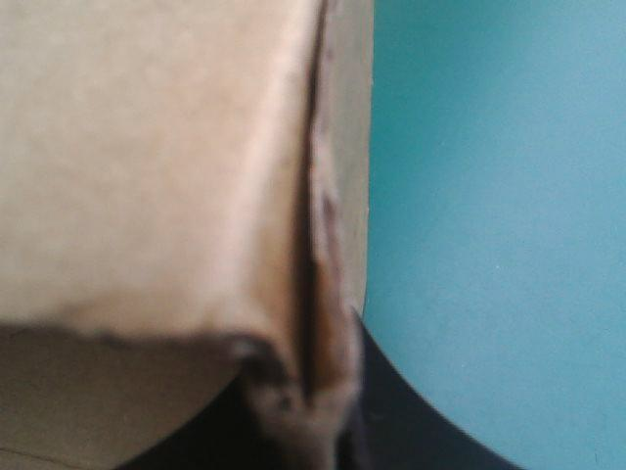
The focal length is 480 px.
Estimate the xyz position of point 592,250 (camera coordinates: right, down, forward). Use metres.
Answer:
(0.130, 0.018, 0.226)

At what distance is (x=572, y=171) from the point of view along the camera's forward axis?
24.6 centimetres

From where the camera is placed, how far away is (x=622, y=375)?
0.656 ft

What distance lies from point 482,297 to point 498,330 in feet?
0.05

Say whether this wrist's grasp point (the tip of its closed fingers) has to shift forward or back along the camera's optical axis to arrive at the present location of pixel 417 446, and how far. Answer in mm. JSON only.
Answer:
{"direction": "back", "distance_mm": 57}

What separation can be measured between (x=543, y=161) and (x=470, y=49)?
86 mm

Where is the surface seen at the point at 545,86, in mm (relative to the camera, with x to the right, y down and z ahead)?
(130, -70, 271)

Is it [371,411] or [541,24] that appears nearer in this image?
[371,411]

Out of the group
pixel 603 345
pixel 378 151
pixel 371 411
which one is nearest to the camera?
pixel 371 411

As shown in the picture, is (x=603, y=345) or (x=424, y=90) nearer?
(x=603, y=345)

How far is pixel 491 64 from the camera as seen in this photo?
285 mm

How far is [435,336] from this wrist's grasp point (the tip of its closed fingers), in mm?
113

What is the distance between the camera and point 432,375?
21.0 centimetres

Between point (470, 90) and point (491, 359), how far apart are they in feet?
0.49

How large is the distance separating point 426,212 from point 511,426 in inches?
4.01

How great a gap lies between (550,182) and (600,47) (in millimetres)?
96

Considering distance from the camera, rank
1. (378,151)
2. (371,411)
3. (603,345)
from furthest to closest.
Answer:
(378,151)
(603,345)
(371,411)

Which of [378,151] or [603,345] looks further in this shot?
[378,151]

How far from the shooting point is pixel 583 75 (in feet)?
0.89

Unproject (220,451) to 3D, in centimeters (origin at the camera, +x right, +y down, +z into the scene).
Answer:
(-1.2, 3.1, 6.2)

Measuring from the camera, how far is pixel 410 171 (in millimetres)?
259

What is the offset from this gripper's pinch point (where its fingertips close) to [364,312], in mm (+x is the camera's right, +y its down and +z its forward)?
(23, 15, 106)

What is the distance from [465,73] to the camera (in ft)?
0.93

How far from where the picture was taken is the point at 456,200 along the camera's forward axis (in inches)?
9.77

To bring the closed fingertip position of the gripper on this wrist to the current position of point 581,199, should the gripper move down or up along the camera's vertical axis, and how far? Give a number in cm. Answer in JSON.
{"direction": "up", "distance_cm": 3.9}

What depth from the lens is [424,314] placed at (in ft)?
0.73

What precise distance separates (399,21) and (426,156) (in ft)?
0.34
